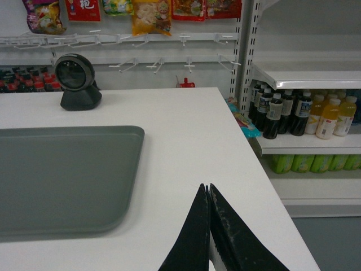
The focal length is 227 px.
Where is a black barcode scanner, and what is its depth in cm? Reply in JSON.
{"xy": [76, 81], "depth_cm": 57.5}
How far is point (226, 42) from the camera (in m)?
1.081
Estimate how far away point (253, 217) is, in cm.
29.8
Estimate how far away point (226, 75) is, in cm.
116.9
